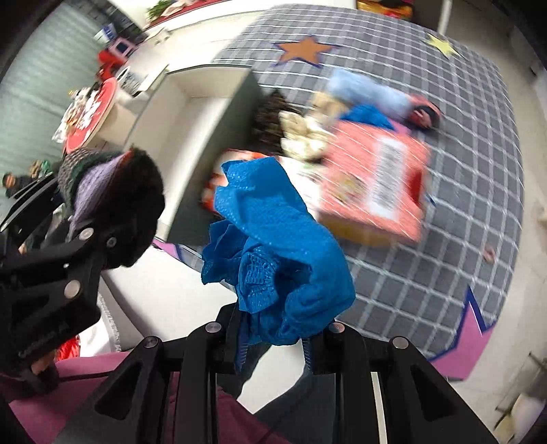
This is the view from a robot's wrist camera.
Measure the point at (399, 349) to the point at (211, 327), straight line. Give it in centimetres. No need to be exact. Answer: approximately 8 centimetres
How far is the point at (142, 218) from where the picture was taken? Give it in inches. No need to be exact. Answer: approximately 4 inches
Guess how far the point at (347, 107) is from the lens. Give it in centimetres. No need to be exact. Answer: approximately 26 centimetres
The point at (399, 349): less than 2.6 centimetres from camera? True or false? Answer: false
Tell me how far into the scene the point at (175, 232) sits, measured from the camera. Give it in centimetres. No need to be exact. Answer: approximately 26 centimetres
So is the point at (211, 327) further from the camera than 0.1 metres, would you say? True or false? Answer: false
